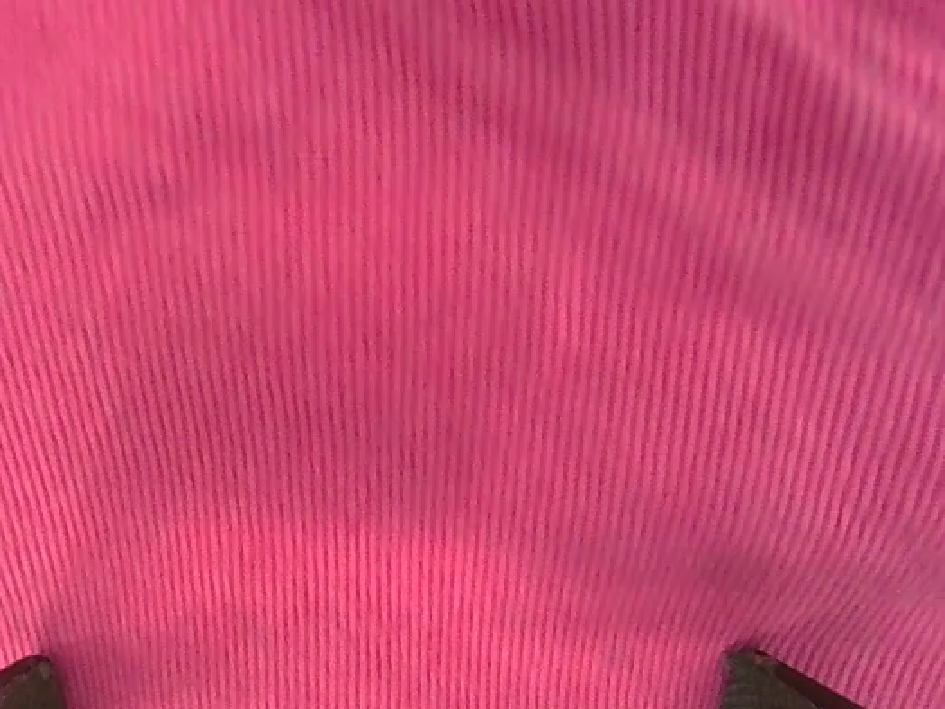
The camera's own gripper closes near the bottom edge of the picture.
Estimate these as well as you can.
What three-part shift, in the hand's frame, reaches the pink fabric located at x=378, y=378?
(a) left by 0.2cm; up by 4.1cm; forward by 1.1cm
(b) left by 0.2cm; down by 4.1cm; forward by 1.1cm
a
